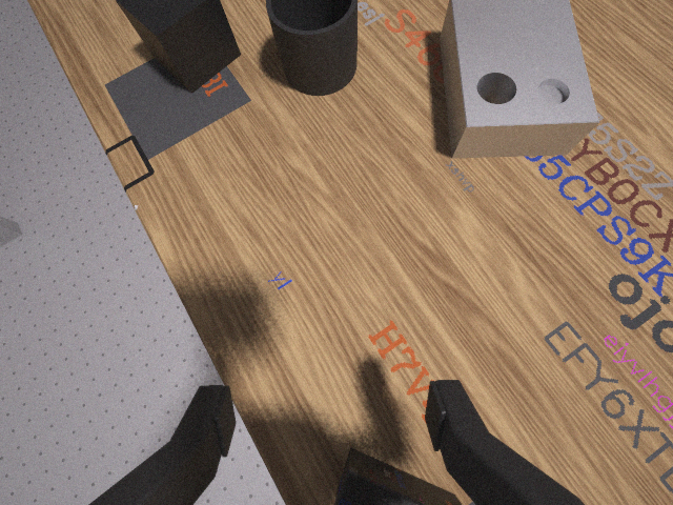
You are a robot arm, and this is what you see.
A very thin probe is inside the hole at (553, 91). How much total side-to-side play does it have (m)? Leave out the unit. 0.017
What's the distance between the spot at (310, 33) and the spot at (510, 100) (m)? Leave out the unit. 0.125
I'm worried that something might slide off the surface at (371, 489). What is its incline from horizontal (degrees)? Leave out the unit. 1
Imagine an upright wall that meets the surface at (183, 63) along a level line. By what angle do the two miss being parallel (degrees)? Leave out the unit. 0
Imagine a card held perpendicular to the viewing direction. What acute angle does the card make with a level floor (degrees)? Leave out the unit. 17
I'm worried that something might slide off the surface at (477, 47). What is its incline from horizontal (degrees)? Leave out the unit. 0
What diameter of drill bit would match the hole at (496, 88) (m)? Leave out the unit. 0.022
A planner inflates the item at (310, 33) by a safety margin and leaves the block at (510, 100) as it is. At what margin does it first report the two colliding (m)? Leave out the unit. 0.060
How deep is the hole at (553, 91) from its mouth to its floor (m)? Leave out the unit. 0.005
